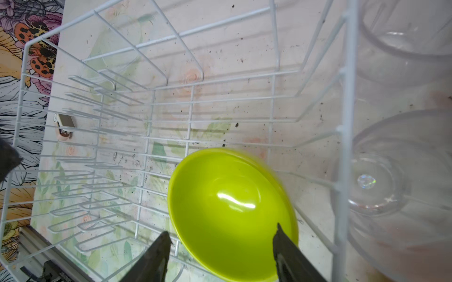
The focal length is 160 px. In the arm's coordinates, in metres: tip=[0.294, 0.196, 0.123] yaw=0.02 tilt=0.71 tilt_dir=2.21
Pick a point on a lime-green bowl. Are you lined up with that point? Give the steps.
Lime-green bowl: at (229, 203)
Spot straight below the gripper: (250, 211)
Error right in the picture ≈ -0.021 m
Error up in the picture ≈ 0.004 m
Picture right, in the arm's axes = (cos(yaw), sin(yaw)) = (cos(0.02), sin(0.02)) = (1.000, 0.020)
Picture up, in the arm's axes = (-sin(yaw), cos(yaw)) = (-0.020, 1.000)
Move = error right · picture right + error up · picture up = -0.021 · (1.000, 0.020) + 0.004 · (-0.020, 1.000) = (-0.021, 0.004) m
Target = tip + move = (0.294, 0.196) + (-0.021, 0.004) = (0.273, 0.200) m
Distance to move = √((-0.021)² + 0.004²) = 0.021 m
Lined up (within 0.02 m)? 0.021 ≥ 0.02, so no
